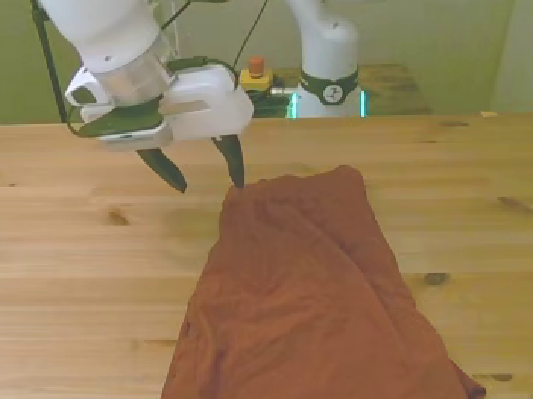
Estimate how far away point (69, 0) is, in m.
0.54
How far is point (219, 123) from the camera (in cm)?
64.8
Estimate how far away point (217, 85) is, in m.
0.61
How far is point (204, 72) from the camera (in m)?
0.62
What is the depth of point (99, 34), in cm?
56.8
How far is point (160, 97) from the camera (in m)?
0.64
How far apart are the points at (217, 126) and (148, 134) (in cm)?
9.3
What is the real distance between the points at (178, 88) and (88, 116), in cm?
13.2
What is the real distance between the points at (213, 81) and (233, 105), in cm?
3.4
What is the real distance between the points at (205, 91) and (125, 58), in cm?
8.7
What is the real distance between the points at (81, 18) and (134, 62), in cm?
6.7
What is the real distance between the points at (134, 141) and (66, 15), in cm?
20.6
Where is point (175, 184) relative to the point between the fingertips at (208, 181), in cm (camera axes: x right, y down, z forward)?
-4.3, 0.4, 0.7
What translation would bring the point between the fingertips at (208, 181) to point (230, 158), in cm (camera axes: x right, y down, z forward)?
2.8, -2.8, -6.3
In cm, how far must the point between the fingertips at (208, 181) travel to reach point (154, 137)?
10.4
